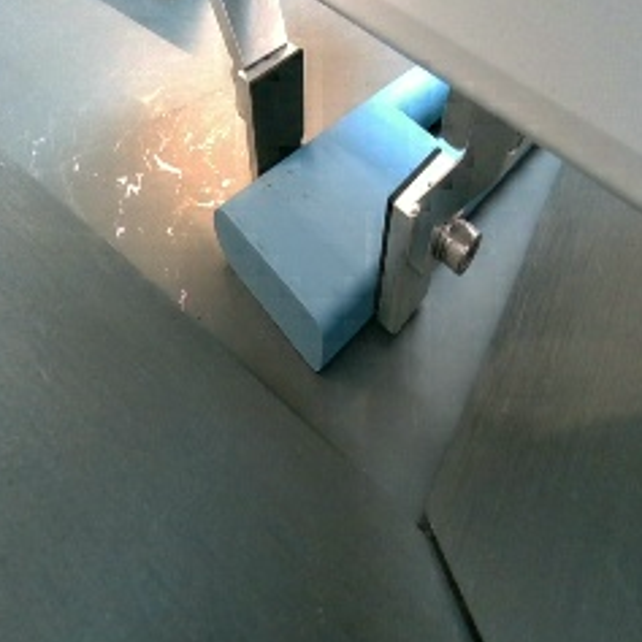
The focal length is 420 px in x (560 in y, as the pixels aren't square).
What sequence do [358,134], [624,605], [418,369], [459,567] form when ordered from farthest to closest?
[358,134] > [418,369] > [459,567] > [624,605]

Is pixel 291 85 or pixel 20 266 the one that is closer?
pixel 20 266

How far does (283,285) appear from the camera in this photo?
0.412 ft

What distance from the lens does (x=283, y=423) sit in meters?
0.109

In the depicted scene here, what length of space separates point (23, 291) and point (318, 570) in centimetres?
7.9

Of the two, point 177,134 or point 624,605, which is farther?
point 177,134

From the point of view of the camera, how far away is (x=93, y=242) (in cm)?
13.4

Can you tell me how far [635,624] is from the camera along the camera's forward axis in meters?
0.064

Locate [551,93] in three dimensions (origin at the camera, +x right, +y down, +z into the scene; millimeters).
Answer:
(35, -26, 64)

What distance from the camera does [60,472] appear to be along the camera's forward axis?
0.063 metres

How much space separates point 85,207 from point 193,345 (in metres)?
0.075

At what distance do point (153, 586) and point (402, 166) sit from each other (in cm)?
12.6

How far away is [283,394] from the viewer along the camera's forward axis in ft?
0.416

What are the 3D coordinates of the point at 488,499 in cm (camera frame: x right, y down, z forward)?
(3.8, 3.0, 9.5)

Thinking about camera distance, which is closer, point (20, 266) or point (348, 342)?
point (20, 266)

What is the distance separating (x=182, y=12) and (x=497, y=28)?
20.5 centimetres

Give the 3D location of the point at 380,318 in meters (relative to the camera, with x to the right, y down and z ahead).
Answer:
(0.019, -0.001, 0.133)

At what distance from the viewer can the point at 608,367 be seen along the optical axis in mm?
96

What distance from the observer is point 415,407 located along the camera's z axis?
12.8cm

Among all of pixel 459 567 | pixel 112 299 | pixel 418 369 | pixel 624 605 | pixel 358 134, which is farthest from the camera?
pixel 358 134

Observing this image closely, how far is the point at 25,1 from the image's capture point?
0.217 m

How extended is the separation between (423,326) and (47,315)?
0.107m

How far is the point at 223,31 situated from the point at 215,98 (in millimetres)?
62
